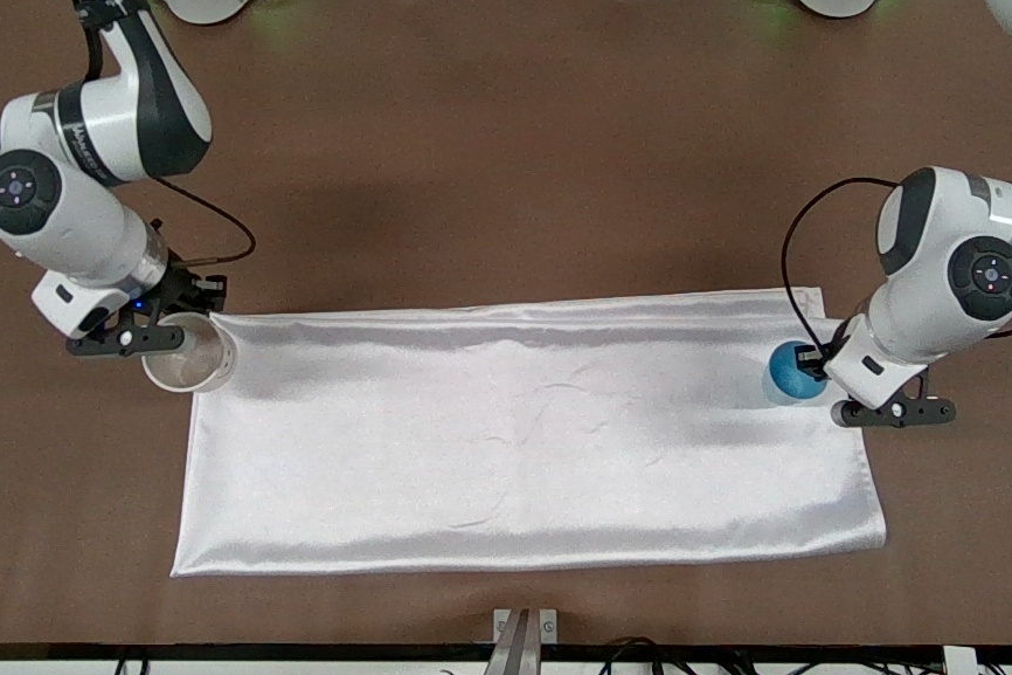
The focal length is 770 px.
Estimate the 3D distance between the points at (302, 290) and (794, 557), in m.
0.751
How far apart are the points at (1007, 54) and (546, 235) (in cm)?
80.8
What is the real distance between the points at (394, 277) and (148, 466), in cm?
41.3
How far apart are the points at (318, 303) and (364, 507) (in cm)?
29.1
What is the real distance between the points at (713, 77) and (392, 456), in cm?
75.9
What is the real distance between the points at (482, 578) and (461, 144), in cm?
62.0
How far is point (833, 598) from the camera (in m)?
0.960
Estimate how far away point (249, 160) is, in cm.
118.5
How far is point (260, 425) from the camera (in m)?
1.046
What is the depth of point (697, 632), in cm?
94.5
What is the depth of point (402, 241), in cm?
113.7
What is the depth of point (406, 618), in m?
0.963
